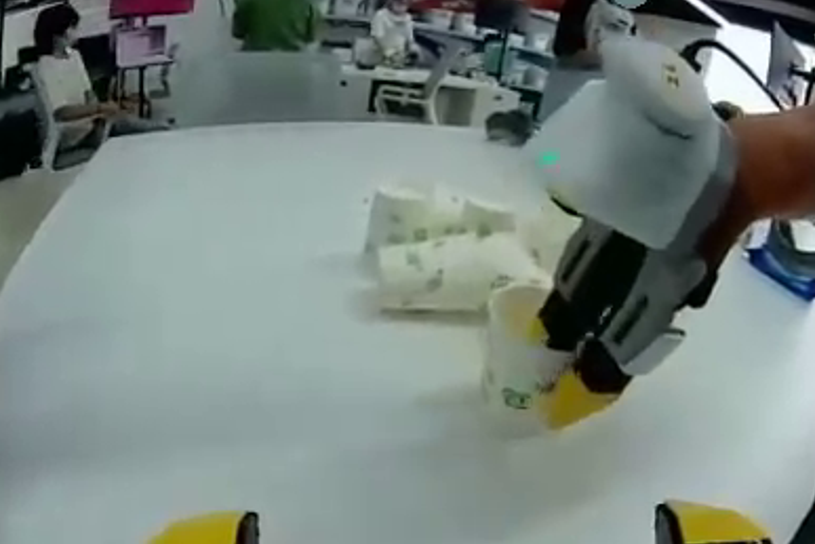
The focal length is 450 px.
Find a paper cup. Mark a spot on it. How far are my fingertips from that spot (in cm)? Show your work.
Where the fingertips would meet: pixel (444, 482), depth ≈ 12.4 cm
Paper cup: pixel (523, 370), depth ≈ 26.3 cm
Ahead = object depth - fingertip depth = 26.3 - 12.4 = 13.9 cm
Right of the fingertips ≈ 4.4 cm
Down from the fingertips ≈ -1.5 cm
Total distance = √(ahead² + right² + down²) = √(13.9² + 4.4² + (-1.5)²) = 14.7 cm
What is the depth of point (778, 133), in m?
0.151
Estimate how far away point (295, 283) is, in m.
0.405
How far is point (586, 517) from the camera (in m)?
0.244
